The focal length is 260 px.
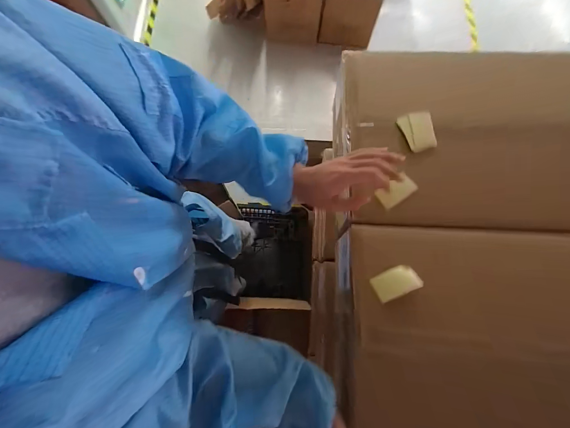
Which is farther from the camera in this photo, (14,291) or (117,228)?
(117,228)

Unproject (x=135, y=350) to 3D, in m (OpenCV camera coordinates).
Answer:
(-0.162, 0.147, 0.277)

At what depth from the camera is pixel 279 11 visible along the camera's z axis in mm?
1861

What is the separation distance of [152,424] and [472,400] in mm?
573

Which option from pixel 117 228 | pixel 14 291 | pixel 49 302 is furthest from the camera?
pixel 117 228

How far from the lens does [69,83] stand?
189mm

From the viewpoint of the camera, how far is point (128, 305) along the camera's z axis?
0.937ft

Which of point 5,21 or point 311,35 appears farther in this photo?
point 311,35

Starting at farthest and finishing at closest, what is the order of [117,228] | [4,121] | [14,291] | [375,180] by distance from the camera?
[375,180] > [117,228] > [14,291] > [4,121]

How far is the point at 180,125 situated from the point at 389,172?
0.968 feet

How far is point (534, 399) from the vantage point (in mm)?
485

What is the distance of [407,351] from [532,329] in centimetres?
28.9

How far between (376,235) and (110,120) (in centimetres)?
39.0

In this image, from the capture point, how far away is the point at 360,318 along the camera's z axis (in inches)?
15.63

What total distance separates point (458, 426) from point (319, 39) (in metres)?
2.35

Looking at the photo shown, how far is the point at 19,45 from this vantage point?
0.533 feet

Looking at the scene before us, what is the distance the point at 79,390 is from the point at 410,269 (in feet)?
1.40

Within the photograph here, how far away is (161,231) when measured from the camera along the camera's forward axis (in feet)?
1.08

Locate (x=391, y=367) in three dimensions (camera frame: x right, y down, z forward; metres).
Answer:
(0.239, 0.345, 0.576)

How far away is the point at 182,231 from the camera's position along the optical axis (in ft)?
1.28

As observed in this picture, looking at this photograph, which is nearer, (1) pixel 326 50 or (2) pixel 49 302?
(2) pixel 49 302

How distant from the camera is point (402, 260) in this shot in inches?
16.34

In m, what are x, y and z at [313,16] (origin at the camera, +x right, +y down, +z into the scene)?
(0.206, -1.427, 1.855)
